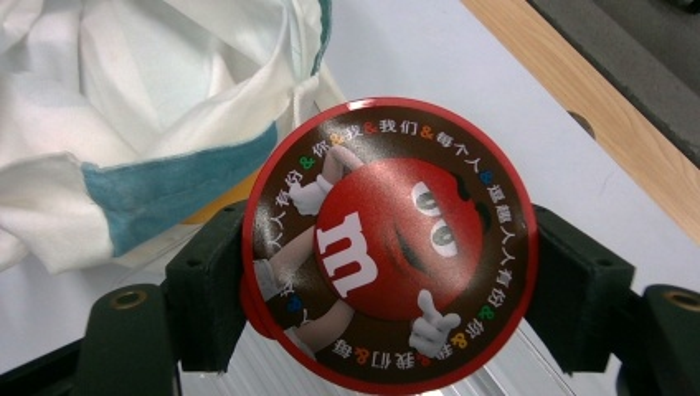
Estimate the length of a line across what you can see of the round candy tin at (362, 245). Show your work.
True size ≈ 6.6 cm
Opposite edges: (243, 245), (535, 245)
Size in the image = 535 - 243 = 292 px
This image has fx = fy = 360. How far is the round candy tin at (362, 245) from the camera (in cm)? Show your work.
Distance from the camera = focal length · true size / size in the image = 360 · 6.6 / 292 = 8.1 cm
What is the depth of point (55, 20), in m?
0.29
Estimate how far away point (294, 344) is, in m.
0.08
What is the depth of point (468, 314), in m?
0.08
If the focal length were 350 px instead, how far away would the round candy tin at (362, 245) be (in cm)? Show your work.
Distance from the camera = focal length · true size / size in the image = 350 · 6.6 / 292 = 7.9 cm
